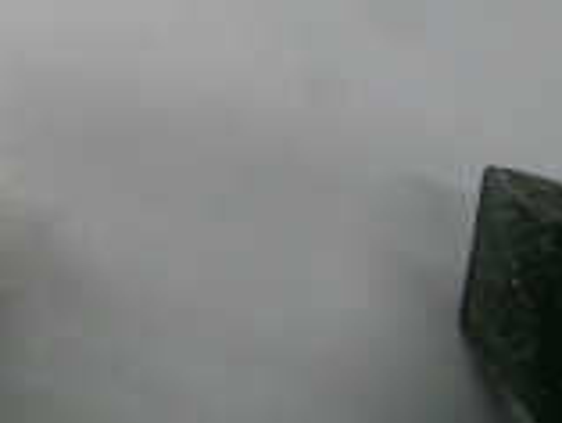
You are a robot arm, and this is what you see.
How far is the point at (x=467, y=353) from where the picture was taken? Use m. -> 0.11 m
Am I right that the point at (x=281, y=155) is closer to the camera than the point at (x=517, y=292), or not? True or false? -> false
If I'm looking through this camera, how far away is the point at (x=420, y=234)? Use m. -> 0.12 m
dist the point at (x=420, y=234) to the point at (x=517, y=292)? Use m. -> 0.03 m
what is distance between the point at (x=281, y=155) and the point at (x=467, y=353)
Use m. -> 0.04 m
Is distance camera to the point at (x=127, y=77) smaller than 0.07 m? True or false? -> false
